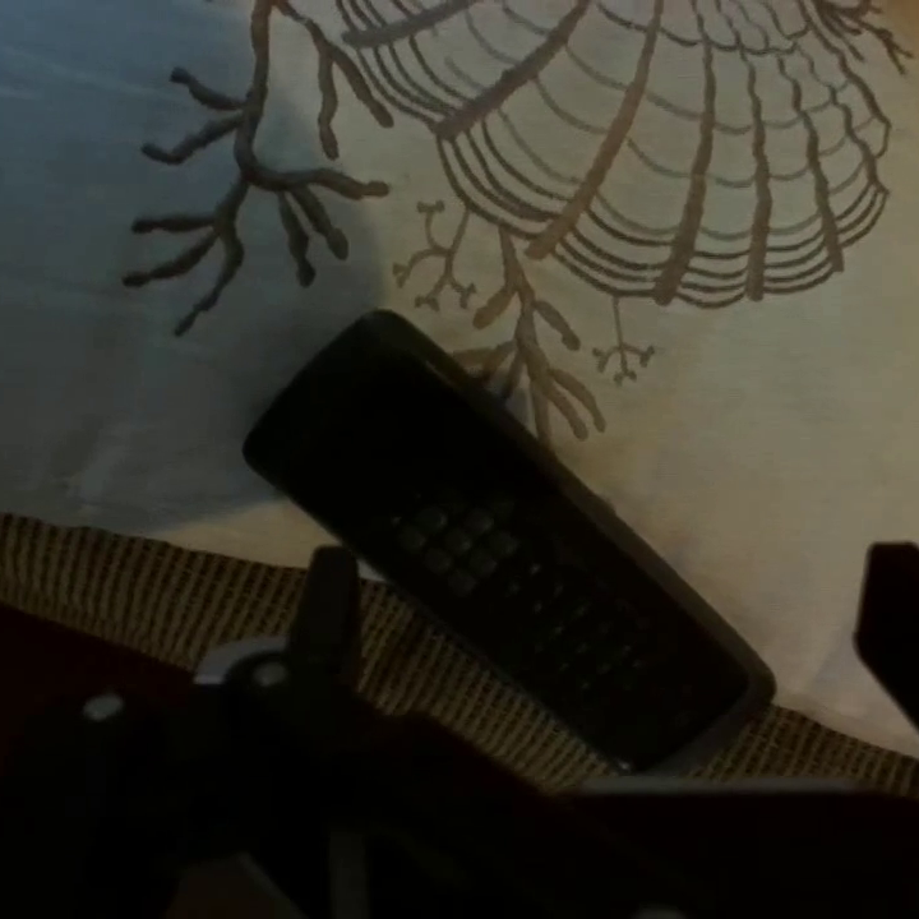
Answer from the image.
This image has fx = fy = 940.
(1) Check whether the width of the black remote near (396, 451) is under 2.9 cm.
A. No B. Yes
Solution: A
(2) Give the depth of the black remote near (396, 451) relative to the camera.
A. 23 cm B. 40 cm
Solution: A
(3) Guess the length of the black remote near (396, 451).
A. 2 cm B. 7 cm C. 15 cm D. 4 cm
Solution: C
